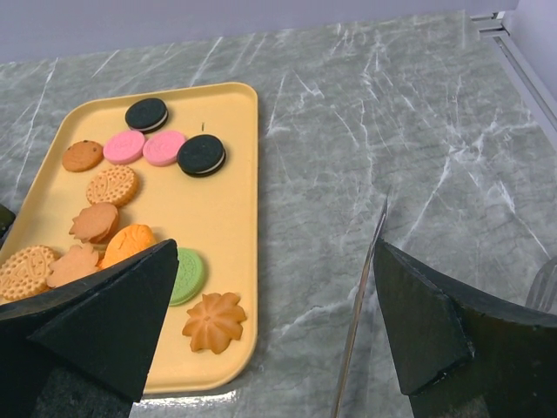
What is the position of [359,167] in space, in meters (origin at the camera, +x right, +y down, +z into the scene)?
(0.068, -0.036, 0.313)

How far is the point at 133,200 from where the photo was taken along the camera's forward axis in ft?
1.035

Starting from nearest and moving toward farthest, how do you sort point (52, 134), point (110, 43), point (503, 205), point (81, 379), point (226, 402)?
point (81, 379) < point (226, 402) < point (503, 205) < point (52, 134) < point (110, 43)

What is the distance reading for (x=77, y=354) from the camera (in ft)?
0.264

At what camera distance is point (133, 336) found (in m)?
0.109

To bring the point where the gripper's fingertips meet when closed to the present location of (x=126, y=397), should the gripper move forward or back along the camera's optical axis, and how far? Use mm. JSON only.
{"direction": "back", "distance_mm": 44}

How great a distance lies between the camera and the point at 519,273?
24.3 cm

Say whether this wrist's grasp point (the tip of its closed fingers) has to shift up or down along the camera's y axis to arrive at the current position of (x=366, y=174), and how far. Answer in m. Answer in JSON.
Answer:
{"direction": "up", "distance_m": 0.048}

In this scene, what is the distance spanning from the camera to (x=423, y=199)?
28.6 cm

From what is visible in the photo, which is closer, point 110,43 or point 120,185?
point 120,185

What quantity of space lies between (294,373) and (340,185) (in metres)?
0.157

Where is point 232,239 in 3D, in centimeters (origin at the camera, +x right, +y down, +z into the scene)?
(-4.3, 2.7, 28.0)

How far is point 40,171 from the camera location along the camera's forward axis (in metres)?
0.336

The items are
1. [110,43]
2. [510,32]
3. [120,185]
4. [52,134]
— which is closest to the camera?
[120,185]

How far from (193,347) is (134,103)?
11.63 inches

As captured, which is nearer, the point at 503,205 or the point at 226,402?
the point at 226,402

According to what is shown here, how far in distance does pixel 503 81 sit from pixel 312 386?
35.6cm

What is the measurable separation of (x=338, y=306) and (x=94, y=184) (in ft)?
0.815

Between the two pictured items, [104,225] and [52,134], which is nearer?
[104,225]

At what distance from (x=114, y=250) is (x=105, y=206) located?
51 millimetres

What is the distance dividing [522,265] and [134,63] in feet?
1.608

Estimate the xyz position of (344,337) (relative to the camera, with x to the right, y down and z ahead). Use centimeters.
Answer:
(4.0, 8.8, 23.1)

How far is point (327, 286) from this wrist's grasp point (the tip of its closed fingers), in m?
0.117

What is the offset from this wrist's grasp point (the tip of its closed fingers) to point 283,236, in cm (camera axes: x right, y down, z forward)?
(0.4, 0.6, 13.1)

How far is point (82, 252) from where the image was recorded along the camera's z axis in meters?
0.272

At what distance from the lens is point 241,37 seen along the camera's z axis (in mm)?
463

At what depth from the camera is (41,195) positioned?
0.330 meters
